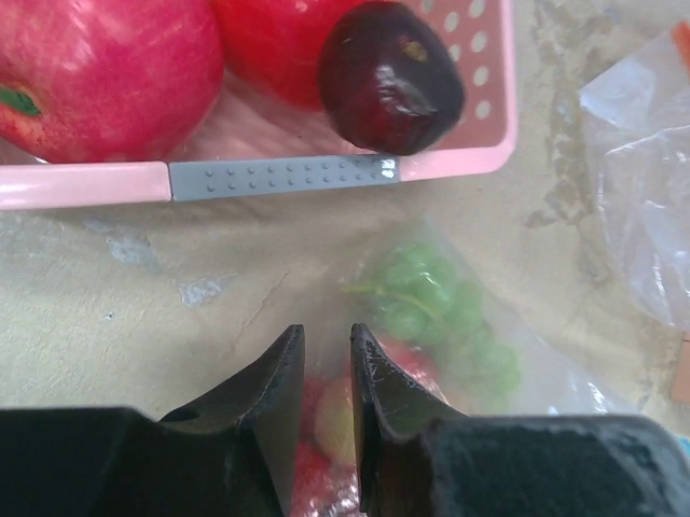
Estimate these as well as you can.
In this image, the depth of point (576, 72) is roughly 327 millimetres.
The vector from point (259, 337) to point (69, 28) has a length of 152 millimetres.
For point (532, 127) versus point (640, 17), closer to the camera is point (532, 127).
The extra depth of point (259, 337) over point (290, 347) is 95 millimetres.
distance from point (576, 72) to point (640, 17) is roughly 107 millimetres
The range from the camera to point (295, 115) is 220 millimetres.
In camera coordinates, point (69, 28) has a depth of 109 millimetres.
